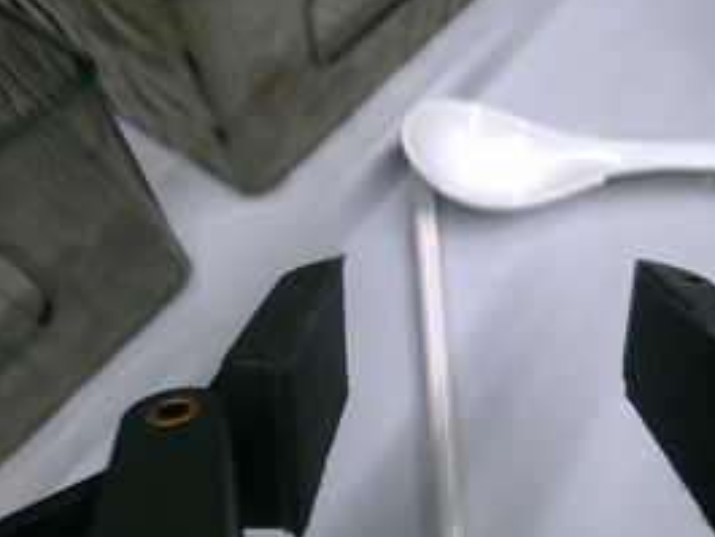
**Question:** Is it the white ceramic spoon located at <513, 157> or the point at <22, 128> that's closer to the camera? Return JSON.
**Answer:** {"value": "point at <22, 128>"}

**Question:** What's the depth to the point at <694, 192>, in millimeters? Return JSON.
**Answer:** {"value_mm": 192}

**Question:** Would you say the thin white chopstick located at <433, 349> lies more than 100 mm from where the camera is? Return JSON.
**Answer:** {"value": true}

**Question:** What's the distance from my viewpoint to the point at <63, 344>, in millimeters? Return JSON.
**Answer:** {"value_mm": 156}

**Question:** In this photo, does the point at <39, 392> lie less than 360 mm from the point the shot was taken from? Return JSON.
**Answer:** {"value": true}

